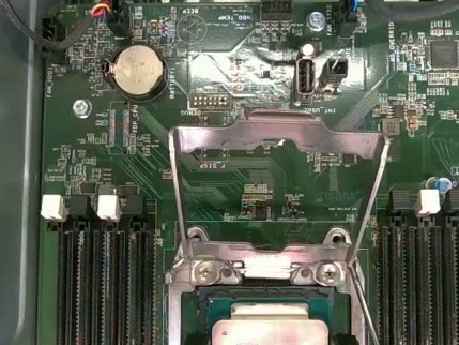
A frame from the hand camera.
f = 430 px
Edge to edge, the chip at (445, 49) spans 1.1cm.
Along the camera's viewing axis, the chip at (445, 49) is 17.0cm out.
